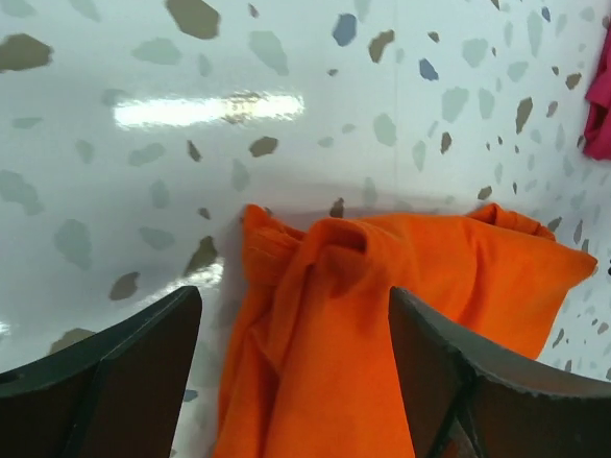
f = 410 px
Depth-wise, pixel [454, 343] or pixel [286, 44]: which comes first? Reply in plain English.
In this photo, of pixel [454, 343] and pixel [286, 44], the one closer to the camera is pixel [454, 343].
Identify the one closer to the camera: pixel [597, 133] or pixel [14, 11]. Reply in plain English.
From the camera's viewpoint, the closer of pixel [597, 133] and pixel [14, 11] is pixel [14, 11].
Let me know whether pixel [91, 81] is farther from the camera than 12 inches.
no
Checking: how far is pixel [320, 71] from pixel [14, 11]? Reply in plain English.
Taking depth into account, pixel [320, 71] and pixel [14, 11] are 4.6 inches apart.
